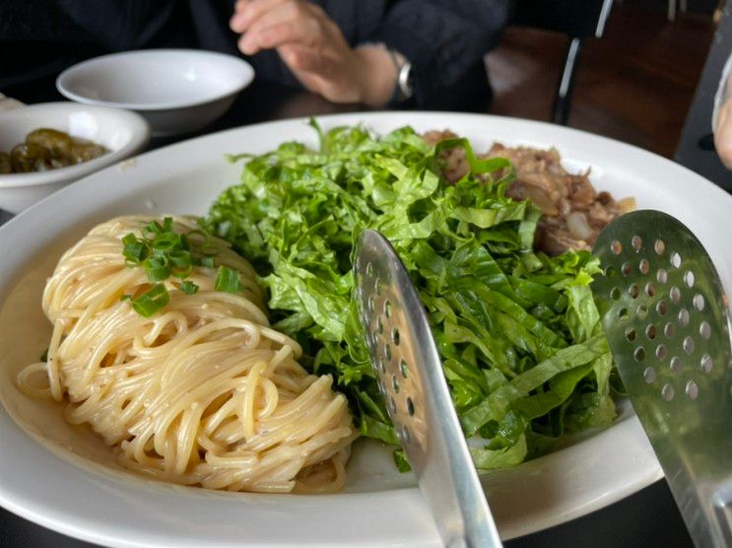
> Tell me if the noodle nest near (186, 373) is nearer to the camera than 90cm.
yep
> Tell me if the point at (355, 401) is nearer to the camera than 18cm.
nope
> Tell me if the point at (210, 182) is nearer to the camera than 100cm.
yep
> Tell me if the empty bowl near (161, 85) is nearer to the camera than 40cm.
nope
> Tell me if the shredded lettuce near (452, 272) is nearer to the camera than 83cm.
yep
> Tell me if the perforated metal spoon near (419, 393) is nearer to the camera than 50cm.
yep
